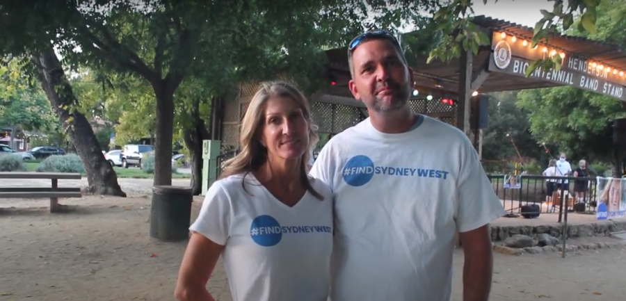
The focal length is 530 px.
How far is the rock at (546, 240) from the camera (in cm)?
926.6
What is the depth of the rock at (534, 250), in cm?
850.4
